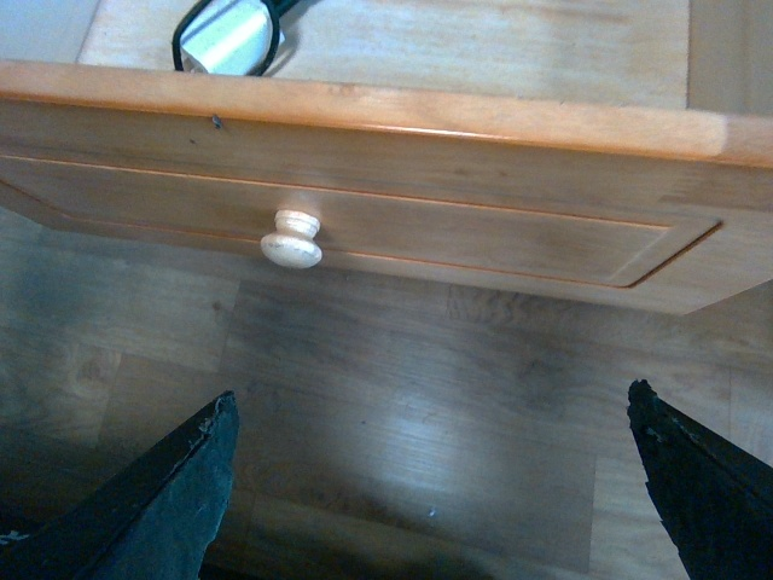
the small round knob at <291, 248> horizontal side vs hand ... left
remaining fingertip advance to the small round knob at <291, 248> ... 3.8 inches
